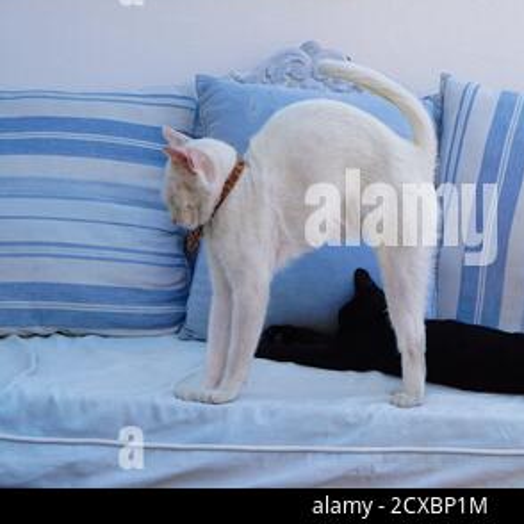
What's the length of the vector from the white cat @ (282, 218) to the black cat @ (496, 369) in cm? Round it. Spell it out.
Forty centimetres
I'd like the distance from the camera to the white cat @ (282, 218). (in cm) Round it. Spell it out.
Two hundred one centimetres
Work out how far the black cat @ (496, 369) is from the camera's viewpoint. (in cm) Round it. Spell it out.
Two hundred eleven centimetres
